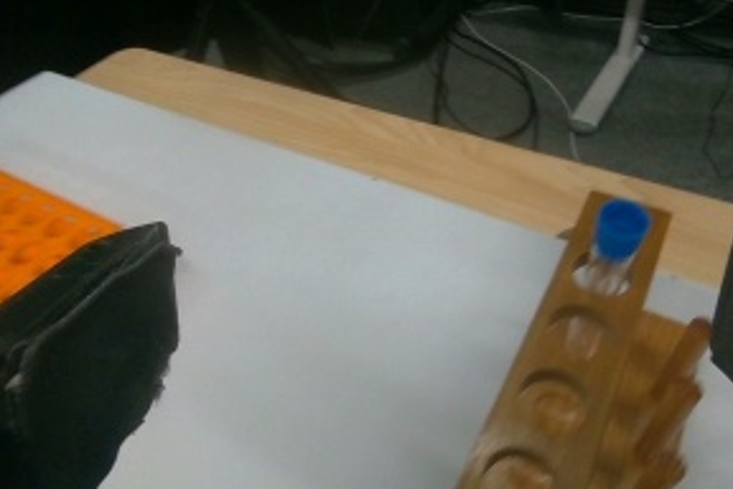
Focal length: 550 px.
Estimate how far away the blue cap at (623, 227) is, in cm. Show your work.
True span ≈ 2.0 cm
Edges: (623, 199), (623, 258)
Span in the image = 258 − 199 = 59 px
Depth = focal length × true span ÷ span in the image = 550 × 2.0 ÷ 59 = 18.6 cm
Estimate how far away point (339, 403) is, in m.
0.279
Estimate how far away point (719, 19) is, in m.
1.701
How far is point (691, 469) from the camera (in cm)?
24.2
